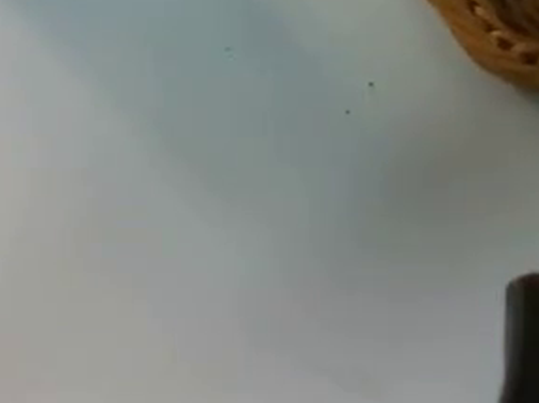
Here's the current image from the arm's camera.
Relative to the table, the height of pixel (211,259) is 0 cm.
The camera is 38 cm above the table.
